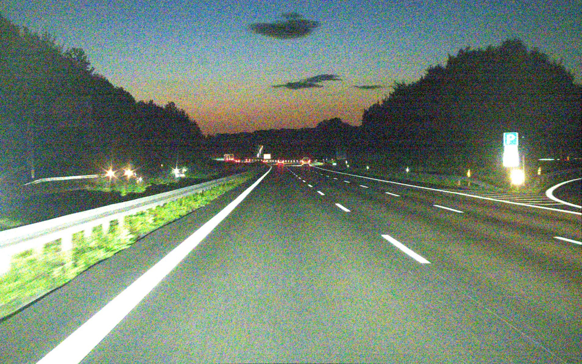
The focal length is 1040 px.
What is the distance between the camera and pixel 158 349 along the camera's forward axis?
849cm

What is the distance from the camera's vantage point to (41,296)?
12115 millimetres

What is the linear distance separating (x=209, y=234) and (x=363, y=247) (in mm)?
4319

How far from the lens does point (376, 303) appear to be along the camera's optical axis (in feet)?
37.4

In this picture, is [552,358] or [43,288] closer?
[552,358]

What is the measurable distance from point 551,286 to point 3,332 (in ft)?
24.0

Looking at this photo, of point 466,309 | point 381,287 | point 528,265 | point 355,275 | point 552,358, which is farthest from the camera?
point 528,265

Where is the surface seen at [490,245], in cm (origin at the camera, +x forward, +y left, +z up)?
(1980, -384, -126)

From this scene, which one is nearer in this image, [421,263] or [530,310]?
[530,310]

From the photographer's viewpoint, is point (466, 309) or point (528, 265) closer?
point (466, 309)

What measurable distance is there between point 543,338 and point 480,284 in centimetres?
408

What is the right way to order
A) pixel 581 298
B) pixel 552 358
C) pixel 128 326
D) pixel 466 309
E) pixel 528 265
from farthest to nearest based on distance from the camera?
pixel 528 265 → pixel 581 298 → pixel 466 309 → pixel 128 326 → pixel 552 358

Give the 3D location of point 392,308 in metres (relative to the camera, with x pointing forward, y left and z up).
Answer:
(11.11, -1.10, -1.38)

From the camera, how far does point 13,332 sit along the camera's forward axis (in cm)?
922

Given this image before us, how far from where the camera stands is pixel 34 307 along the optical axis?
11.5m

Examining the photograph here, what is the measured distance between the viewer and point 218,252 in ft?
57.3

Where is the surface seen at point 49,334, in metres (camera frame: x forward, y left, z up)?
(9.17, 2.11, -1.37)

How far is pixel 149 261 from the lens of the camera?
15.9 meters

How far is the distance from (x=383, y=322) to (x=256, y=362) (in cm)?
228

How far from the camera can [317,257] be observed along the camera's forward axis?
16761 millimetres

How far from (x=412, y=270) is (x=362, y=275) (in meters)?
1.11

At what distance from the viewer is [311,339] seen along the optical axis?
29.4 feet

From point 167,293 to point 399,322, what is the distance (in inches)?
127
